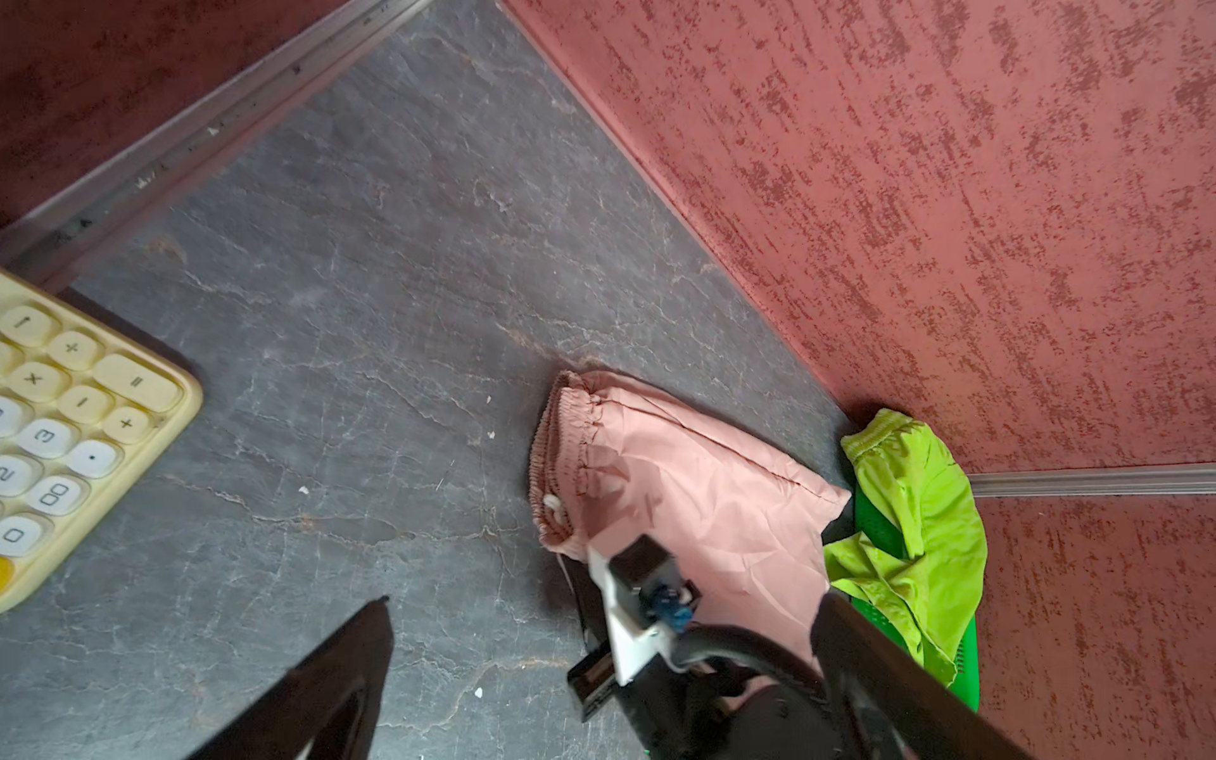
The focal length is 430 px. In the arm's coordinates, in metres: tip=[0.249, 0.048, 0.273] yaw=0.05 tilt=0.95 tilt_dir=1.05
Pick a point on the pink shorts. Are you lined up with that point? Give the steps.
Pink shorts: at (711, 486)
Going straight down, the gripper lands at: (363, 550)
Gap right in the picture ≈ 0.347 m
Gap up in the picture ≈ 0.051 m
Picture right, in the arm's axes = (cos(yaw), sin(yaw)) = (cos(0.05), sin(0.05)) = (0.999, 0.050)
Picture up, in the arm's axes = (-sin(yaw), cos(yaw)) = (-0.050, 0.999)
Move = gap right × picture right + gap up × picture up = 0.347 × (0.999, 0.050) + 0.051 × (-0.050, 0.999) = (0.344, 0.068) m
Target = tip + move = (0.249, 0.048) + (0.344, 0.068) = (0.593, 0.116) m
Length of the move = √(0.344² + 0.068²) = 0.351 m
Lined up (within 0.02 m)? 0.351 ≥ 0.02, so no
